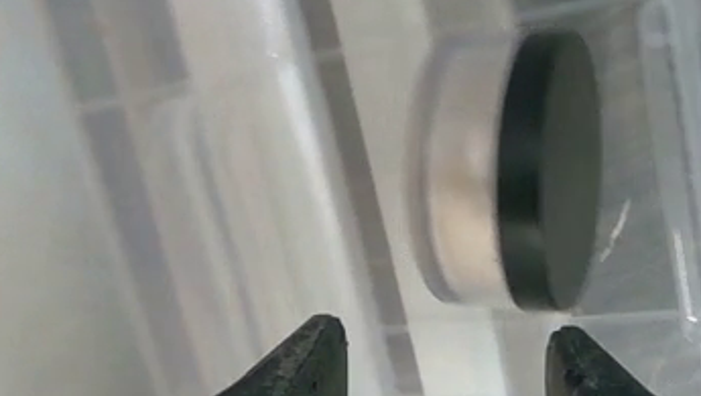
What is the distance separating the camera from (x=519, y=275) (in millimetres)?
199

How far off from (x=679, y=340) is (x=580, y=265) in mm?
98

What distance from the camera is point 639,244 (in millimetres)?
291

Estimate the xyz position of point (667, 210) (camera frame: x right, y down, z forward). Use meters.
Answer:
(0.106, 0.004, 0.284)

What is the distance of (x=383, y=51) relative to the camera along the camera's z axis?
29.6 cm

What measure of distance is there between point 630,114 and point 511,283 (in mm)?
108

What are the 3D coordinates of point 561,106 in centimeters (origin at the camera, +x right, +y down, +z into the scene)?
(5.1, -2.2, 20.5)

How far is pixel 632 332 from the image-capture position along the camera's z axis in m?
0.301

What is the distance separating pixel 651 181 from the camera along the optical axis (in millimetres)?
284

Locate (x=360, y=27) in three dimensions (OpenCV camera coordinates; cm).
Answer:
(0.4, -5.6, 29.2)

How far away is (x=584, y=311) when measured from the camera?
30.8 cm

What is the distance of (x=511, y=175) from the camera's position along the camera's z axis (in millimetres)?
194

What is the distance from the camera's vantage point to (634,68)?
27.7 cm

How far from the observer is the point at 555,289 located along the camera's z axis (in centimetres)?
20.1
